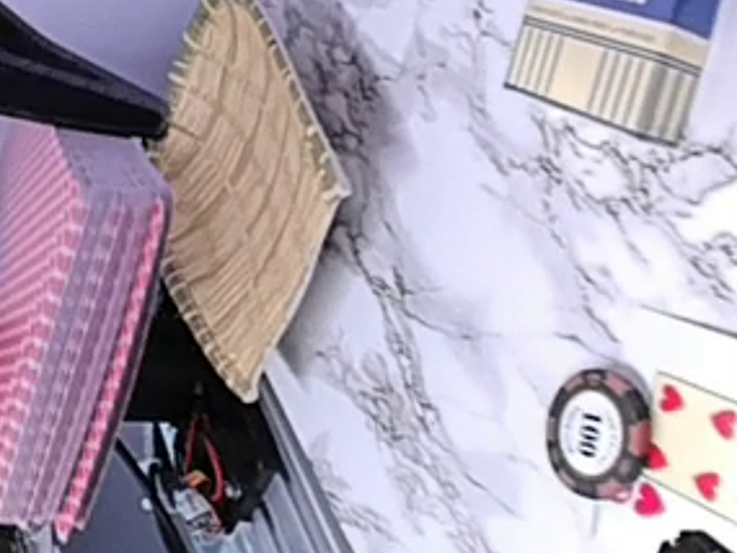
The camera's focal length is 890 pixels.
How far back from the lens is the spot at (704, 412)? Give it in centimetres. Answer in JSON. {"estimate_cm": 23.9}
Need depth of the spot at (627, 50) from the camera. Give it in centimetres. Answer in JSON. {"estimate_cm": 24.7}
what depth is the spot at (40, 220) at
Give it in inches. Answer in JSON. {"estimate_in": 5.4}
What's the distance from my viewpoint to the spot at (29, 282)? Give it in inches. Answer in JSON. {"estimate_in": 5.3}
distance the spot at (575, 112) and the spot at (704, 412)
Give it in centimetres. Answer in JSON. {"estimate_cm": 9.7}
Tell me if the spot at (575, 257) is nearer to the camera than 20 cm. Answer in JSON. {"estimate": false}
